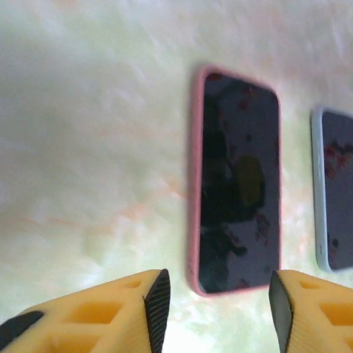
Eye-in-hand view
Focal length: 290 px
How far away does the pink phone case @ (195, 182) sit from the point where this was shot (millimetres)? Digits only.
183

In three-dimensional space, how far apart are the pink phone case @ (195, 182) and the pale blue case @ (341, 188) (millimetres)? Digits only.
153

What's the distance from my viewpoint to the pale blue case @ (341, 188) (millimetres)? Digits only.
267

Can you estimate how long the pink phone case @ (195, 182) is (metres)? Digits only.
0.149

